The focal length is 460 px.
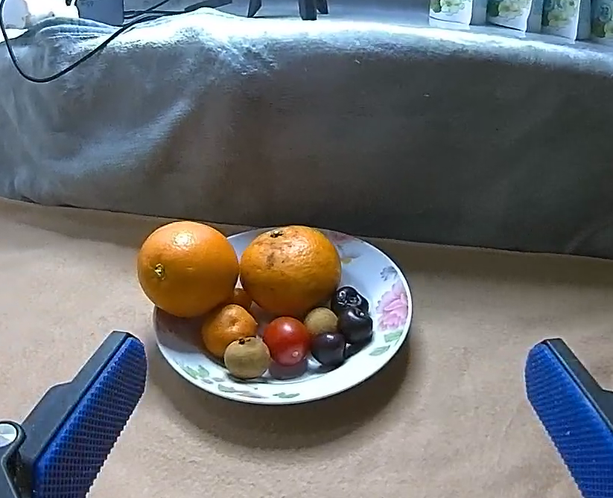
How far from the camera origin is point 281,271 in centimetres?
30.5

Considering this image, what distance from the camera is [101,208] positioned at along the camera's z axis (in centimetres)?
43.1

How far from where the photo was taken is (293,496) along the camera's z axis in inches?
8.80

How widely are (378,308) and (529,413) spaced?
127 millimetres

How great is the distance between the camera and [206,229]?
29.7 cm

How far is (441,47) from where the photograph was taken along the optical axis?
29.3cm

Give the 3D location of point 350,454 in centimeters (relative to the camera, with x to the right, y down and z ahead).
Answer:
(2.4, 11.8, 24.4)

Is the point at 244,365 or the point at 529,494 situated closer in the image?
the point at 529,494

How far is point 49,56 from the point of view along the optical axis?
1.184ft

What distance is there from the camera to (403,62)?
0.30 meters

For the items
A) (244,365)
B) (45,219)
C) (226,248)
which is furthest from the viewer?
(45,219)

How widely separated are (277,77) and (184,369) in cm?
21.6

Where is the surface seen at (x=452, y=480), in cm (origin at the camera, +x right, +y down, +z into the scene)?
(7.8, 13.0, 22.3)

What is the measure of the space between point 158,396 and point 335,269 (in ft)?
0.49

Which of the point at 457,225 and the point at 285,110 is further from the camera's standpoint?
the point at 457,225

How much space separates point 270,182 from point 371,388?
0.600 feet

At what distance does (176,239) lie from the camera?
27.7 centimetres

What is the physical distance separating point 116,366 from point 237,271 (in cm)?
21.6

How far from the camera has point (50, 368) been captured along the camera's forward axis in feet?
0.97

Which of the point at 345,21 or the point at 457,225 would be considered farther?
the point at 457,225

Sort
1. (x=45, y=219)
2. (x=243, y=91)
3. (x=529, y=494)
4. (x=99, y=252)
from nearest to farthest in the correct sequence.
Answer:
1. (x=529, y=494)
2. (x=243, y=91)
3. (x=99, y=252)
4. (x=45, y=219)

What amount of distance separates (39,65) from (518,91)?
43.0cm

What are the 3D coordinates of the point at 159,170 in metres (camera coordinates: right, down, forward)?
(-0.128, -0.066, 0.380)
